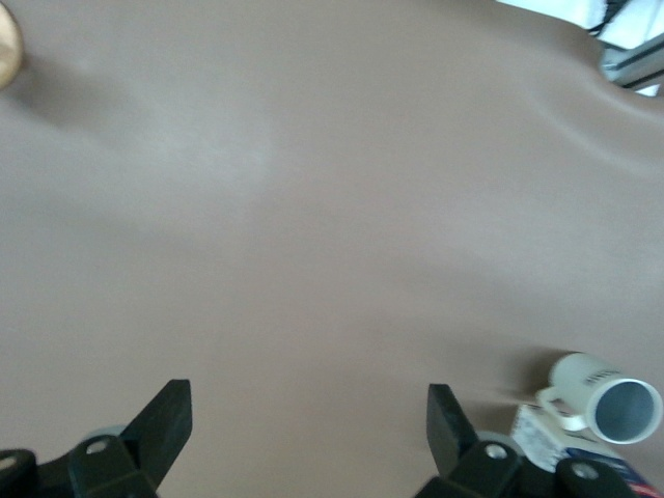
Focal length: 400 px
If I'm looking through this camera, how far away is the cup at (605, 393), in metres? It's about 0.523 m away.
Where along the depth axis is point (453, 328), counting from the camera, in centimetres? It's roughly 55.8 cm from the lens.
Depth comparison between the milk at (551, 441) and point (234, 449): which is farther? Point (234, 449) is more distant.
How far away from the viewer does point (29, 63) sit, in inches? Its depth is about 20.5 in.
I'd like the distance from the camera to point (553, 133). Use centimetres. Its depth is about 53.0 cm.
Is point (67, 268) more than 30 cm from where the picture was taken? Yes.
